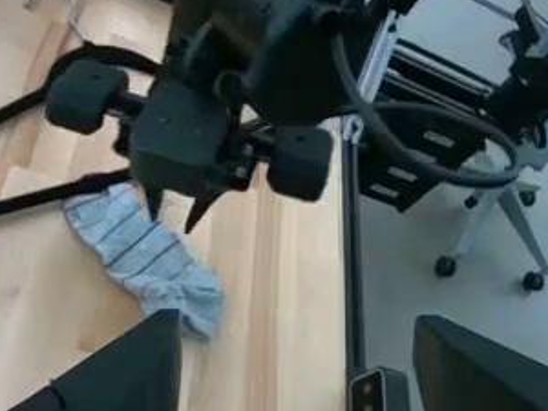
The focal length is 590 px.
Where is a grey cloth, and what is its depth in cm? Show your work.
Pixel: (150, 263)
Opposite edges: (90, 195), (215, 333)
Apparent span = √((215 - 90)² + (333 - 195)²) = 186 px
Real span ≈ 15.7 cm
Depth = focal length · real span / apparent span = 590 · 15.7 / 186 = 49.8 cm
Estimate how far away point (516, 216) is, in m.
2.236
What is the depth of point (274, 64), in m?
0.267
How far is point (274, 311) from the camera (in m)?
0.518
